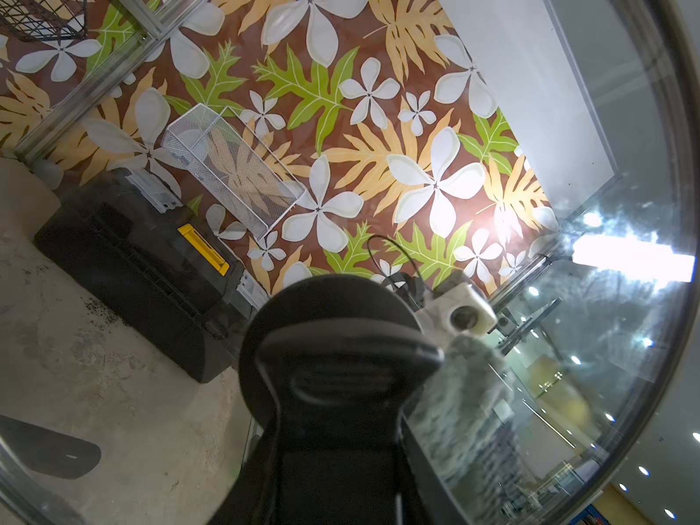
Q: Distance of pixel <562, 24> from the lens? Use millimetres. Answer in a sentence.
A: From the lens, pixel <562, 24> is about 790 mm away.
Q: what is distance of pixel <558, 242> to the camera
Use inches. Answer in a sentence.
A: Along the camera's viewing axis, pixel <558, 242> is 34 in out.
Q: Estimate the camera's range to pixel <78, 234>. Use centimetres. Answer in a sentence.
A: Pixel <78, 234> lies at roughly 49 cm from the camera.
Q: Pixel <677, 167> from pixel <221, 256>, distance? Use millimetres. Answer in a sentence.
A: The Euclidean distance from pixel <677, 167> to pixel <221, 256> measures 674 mm.
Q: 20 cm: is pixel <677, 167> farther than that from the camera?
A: Nope.
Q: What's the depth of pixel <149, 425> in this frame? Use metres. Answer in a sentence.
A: In camera coordinates, pixel <149, 425> has a depth of 0.46 m.
